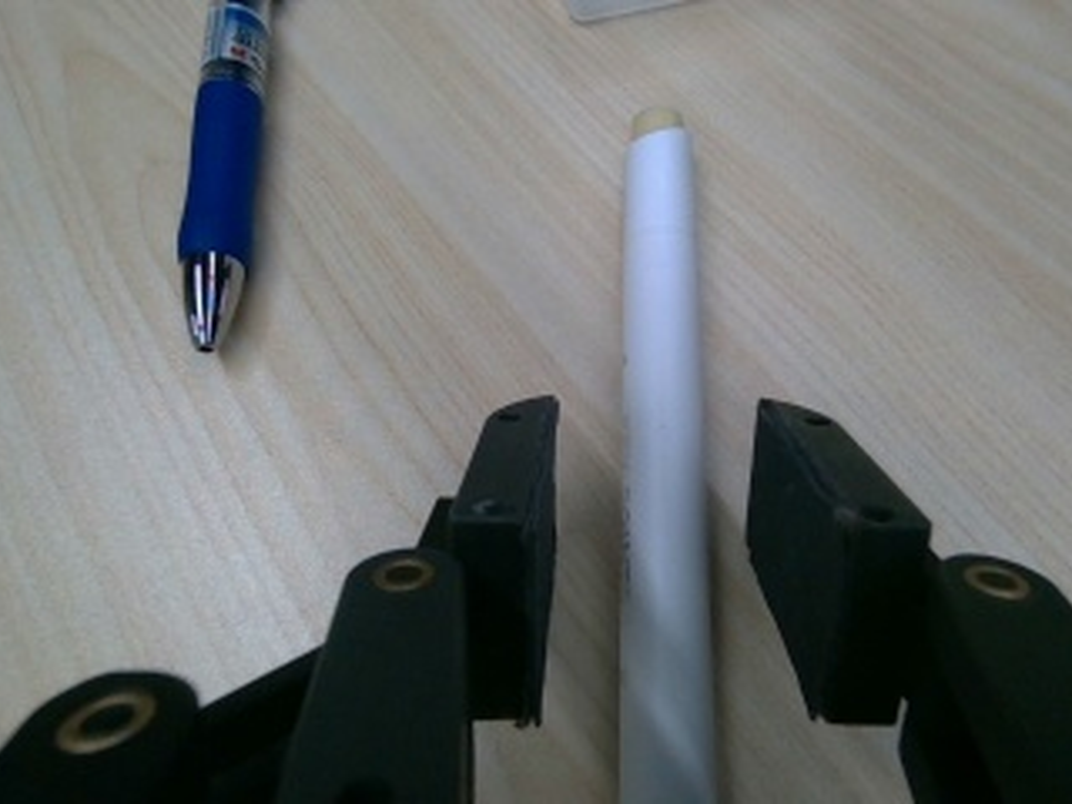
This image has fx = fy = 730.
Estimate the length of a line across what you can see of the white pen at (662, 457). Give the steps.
True size: about 1.1 cm
Edges: (628, 457), (701, 457)
Size in pixels = 701 - 628 = 73 px
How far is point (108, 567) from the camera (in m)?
0.111
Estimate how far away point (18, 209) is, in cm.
13.7
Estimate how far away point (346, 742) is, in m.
0.048
